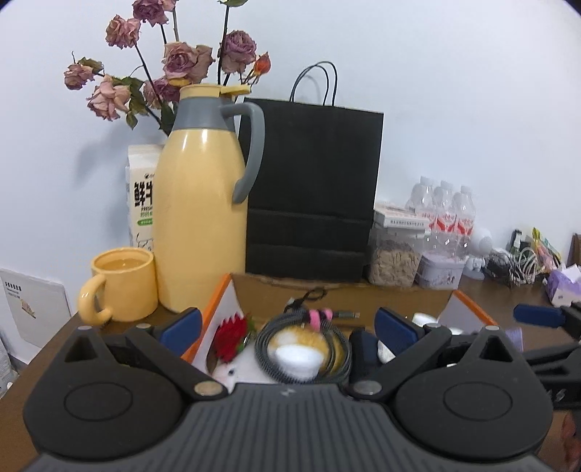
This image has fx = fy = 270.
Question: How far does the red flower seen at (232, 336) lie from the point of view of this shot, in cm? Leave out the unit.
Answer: 23.6

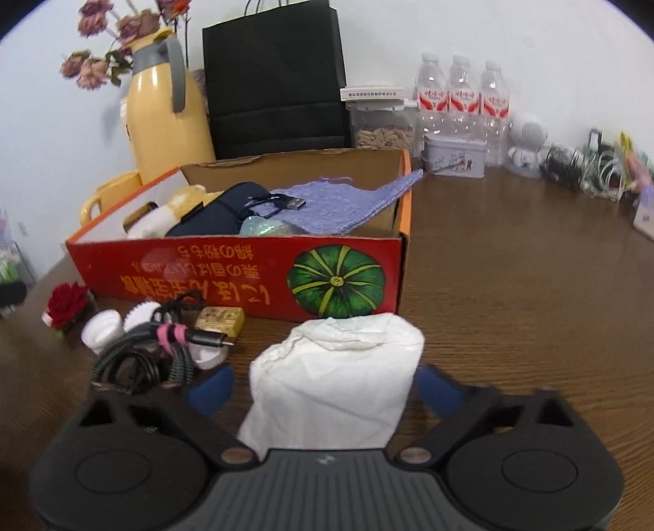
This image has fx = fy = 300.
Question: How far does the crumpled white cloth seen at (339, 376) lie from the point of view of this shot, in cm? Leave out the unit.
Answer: 13.3

